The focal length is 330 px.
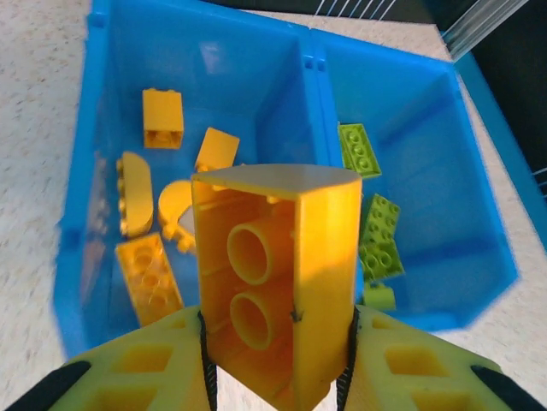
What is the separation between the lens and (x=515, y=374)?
35.8 cm

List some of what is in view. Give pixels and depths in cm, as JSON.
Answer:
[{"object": "orange lego brick", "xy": [273, 274], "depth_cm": 7.4}]

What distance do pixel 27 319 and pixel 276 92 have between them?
26.0 cm

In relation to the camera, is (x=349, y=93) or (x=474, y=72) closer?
(x=349, y=93)

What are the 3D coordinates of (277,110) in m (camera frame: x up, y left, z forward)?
(0.084, -0.003, 0.298)

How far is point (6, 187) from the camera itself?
0.252m

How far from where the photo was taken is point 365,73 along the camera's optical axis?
301 mm

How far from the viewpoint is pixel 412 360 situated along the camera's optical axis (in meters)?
0.068

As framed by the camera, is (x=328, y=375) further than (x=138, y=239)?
No

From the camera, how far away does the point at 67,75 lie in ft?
0.974

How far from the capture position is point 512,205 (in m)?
0.450

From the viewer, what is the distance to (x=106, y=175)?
0.702ft

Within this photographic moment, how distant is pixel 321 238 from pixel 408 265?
0.316m

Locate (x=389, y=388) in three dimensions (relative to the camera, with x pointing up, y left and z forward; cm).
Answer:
(-3.1, -1.9, 5.5)

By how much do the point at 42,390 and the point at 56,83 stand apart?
1.032ft

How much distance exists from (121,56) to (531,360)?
20.10 inches

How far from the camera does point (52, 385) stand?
55mm
